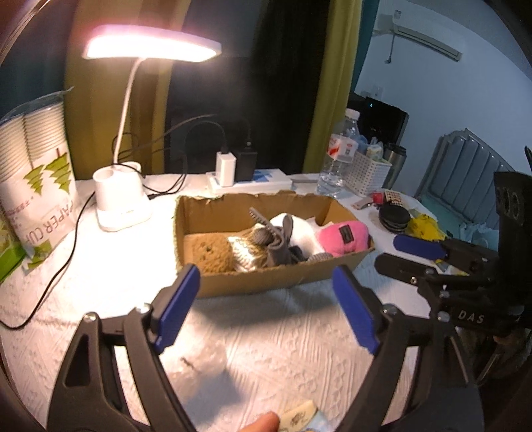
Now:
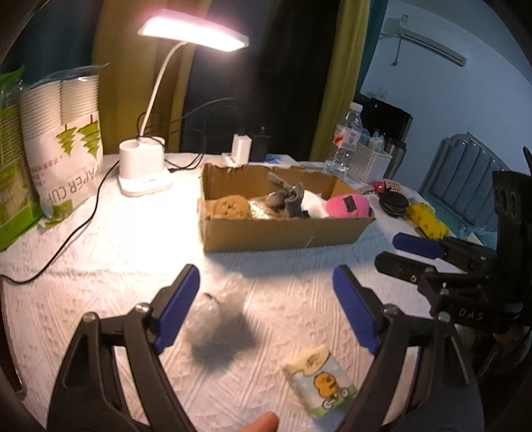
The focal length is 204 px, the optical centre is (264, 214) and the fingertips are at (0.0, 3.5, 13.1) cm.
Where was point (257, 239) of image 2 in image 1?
[240, 286]
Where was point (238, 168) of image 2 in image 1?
[219, 199]
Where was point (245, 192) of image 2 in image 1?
[228, 223]
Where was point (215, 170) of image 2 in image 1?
[192, 203]
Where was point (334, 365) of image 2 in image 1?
[321, 420]
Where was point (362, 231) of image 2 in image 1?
[360, 260]
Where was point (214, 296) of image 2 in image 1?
[191, 363]
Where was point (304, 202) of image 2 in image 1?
[294, 235]
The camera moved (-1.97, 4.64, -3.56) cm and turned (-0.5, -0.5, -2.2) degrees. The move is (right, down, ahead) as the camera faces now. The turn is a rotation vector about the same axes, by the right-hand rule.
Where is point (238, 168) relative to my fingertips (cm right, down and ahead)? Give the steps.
Match in image 1: (219, 199)
Lens distortion: small
With the camera's turn undone = (219, 199) rotated by (0.5, 0.5, 2.2) degrees = (221, 196)
Shift in y = 196 - 168 = 28 px
Pixels from centre = 196 - 214 = -18 px
Depth = (focal length * move down - pixels from centre * move ahead) / shift = (204 * 4.64 - (-18) * (-3.56)) / 28 = (946.56 - 64.08) / 28 = 882.48 / 28 = 31.5 cm
Right of the camera = (x - centre x) * depth / focal length = (238 - 264) * 31.5 / 204 = -4.0 cm
Down from the camera = (y - centre y) * depth / focal length = (168 - 214) * 31.5 / 204 = -7.1 cm
From the fingertips = (right, down, depth) - fingertips = (-4.0, -7.1, 31.5) - (0.0, 3.5, 13.1) = (-4.0, -10.6, 18.4) cm
Would closing now pinch that exact spot? no
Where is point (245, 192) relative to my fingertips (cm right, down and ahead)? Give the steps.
Match in image 1: (228, 223)
Lens distortion: small
With the camera's turn undone = (228, 223) rotated by (0.5, 0.5, 2.2) degrees = (230, 220)
Shift in y = 220 - 192 = 28 px
Pixels from centre = 220 - 214 = 6 px
Depth = (focal length * move down - pixels from centre * move ahead) / shift = (204 * 4.64 - 6 * (-3.56)) / 28 = (946.56 - (-21.36)) / 28 = 967.92 / 28 = 34.6 cm
Right of the camera = (x - centre x) * depth / focal length = (245 - 264) * 34.6 / 204 = -3.2 cm
Down from the camera = (y - centre y) * depth / focal length = (192 - 214) * 34.6 / 204 = -3.7 cm
From the fingertips = (right, down, depth) - fingertips = (-3.2, -3.7, 34.6) - (0.0, 3.5, 13.1) = (-3.2, -7.2, 21.5) cm
Would closing now pinch that exact spot? no
